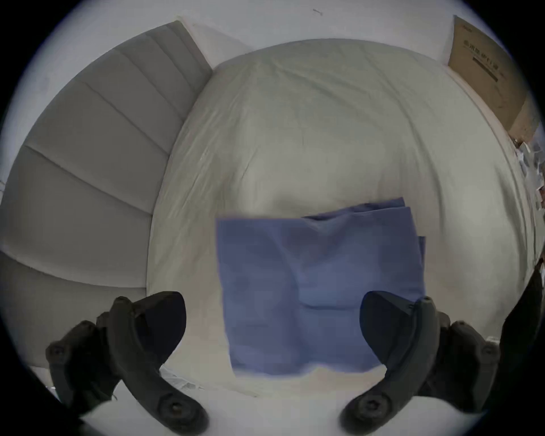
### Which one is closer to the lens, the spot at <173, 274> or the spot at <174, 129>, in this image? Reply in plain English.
The spot at <173, 274>, it seems.

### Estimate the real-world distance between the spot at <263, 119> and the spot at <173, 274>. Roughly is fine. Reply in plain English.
33 cm or so.

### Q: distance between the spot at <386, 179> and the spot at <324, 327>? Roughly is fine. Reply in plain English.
roughly 21 cm

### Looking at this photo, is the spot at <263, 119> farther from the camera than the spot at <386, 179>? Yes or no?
yes

